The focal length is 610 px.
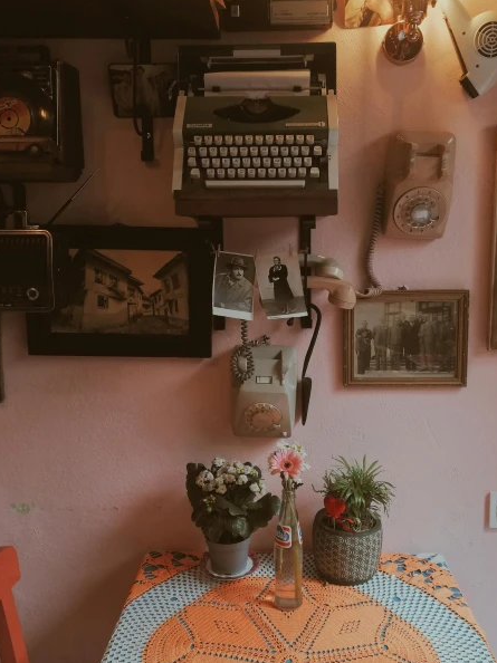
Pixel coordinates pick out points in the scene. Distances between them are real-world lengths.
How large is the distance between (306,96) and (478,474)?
1011 mm

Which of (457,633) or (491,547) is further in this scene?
(491,547)

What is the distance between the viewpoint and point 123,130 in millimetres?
1446

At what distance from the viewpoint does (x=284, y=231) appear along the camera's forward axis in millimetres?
1458

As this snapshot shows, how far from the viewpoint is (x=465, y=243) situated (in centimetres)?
144

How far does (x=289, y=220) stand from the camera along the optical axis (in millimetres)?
1452

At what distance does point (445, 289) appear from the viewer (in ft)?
4.76

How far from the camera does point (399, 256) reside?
145 cm

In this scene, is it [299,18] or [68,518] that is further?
[68,518]

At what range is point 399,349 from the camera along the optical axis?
1481 millimetres

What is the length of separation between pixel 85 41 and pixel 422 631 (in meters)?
1.49

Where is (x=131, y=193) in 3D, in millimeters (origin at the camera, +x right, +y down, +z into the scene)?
(-281, -332, 1467)

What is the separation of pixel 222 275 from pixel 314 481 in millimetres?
582

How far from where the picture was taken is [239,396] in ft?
4.66

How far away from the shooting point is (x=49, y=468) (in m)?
1.60

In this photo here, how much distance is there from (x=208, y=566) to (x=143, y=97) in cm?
110

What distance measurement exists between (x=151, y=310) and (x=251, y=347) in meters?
0.26

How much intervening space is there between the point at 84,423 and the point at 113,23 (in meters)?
0.95

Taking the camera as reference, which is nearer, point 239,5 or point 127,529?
point 239,5

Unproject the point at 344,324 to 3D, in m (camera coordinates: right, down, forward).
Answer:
(0.23, -0.02, 1.47)

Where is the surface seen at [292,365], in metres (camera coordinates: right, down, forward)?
(0.10, 0.08, 1.44)
